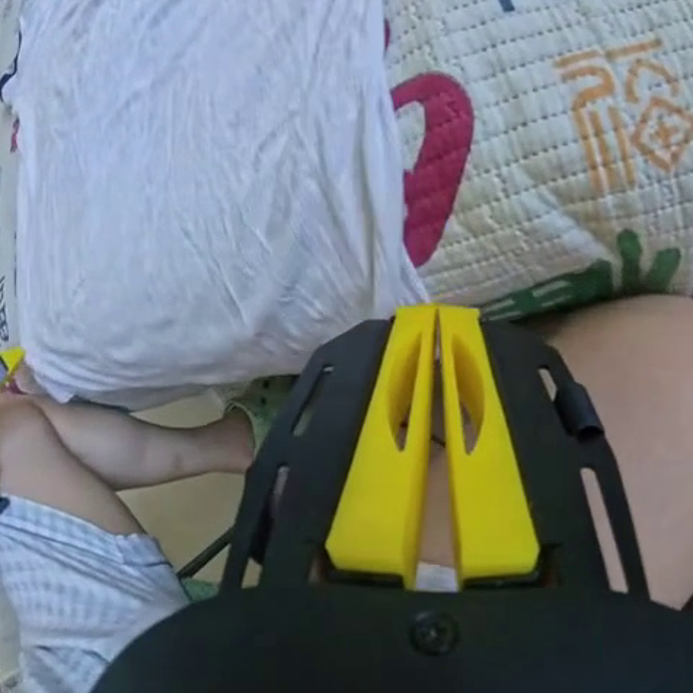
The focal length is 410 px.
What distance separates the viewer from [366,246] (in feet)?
0.56

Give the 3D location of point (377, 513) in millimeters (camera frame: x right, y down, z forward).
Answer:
(4, 29, 68)

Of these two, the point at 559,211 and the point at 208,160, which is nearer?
the point at 559,211

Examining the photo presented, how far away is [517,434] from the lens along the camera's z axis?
74mm

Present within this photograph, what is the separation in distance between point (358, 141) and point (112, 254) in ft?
0.63

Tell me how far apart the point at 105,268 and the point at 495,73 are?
0.27 metres

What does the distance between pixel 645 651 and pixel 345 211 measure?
16.8 centimetres

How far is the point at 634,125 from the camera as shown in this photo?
106mm

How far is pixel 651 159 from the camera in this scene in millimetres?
108

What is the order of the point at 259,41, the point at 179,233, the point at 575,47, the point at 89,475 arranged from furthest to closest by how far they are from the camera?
the point at 89,475, the point at 179,233, the point at 259,41, the point at 575,47

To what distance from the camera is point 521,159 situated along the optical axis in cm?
12.9

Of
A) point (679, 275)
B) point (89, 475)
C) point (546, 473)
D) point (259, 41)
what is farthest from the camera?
point (89, 475)

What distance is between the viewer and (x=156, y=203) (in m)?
0.22

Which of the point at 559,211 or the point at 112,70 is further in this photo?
the point at 112,70

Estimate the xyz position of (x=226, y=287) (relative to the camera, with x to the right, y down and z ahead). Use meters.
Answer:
(-0.065, -0.031, 0.217)

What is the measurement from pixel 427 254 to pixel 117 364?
0.27 m

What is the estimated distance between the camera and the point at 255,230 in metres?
0.19

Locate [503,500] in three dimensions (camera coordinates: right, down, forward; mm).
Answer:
(26, 27, 64)

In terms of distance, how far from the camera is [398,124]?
14.5 centimetres

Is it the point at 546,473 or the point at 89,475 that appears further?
the point at 89,475

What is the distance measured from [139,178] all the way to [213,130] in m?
0.07

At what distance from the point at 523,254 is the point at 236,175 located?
0.458 feet

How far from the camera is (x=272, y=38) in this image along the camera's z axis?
0.17m
